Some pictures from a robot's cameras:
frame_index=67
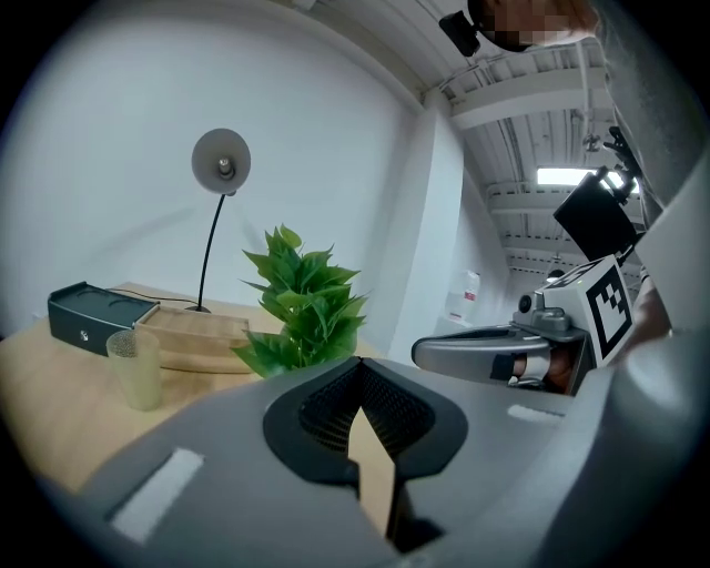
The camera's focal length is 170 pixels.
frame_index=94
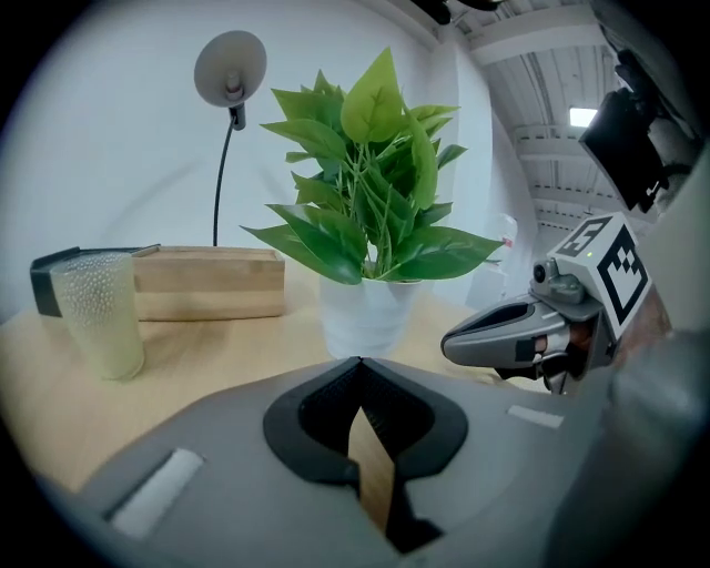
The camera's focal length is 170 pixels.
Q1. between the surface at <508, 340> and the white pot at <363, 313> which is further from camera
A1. the white pot at <363, 313>

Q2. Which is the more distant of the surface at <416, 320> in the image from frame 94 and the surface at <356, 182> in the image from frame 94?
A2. the surface at <416, 320> in the image from frame 94

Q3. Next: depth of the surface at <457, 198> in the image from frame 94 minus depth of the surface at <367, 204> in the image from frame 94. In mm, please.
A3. 609 millimeters

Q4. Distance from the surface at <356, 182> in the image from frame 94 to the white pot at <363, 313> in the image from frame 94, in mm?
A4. 106 millimeters

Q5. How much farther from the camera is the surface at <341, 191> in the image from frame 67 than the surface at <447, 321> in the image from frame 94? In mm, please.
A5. 547 millimeters

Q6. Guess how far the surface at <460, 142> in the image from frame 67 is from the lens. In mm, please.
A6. 1140 millimeters

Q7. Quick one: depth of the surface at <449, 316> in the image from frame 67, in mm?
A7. 1349 millimeters

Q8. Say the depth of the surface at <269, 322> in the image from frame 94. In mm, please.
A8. 204 millimeters

